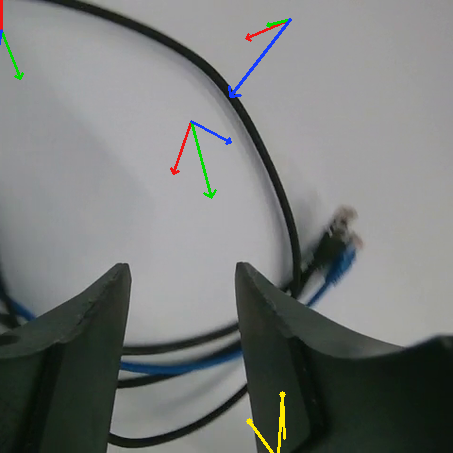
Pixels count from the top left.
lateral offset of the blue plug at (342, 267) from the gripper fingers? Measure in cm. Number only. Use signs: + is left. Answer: -12.6
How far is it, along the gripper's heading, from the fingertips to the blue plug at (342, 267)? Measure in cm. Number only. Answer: 8.0
